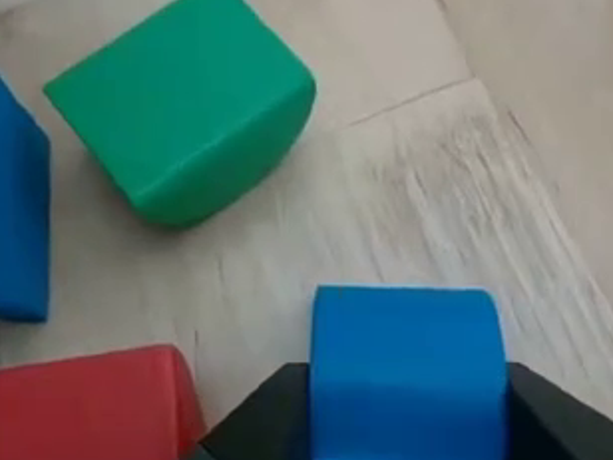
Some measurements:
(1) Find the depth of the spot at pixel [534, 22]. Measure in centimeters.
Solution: 13.8 centimeters
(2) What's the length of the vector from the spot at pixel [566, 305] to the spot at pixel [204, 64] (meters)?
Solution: 0.077 meters
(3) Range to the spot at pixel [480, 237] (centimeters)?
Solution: 12.1 centimeters
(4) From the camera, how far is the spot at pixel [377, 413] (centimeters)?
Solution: 9.3 centimeters
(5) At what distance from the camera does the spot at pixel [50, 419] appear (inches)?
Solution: 3.7 inches
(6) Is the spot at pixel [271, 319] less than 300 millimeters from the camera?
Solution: Yes
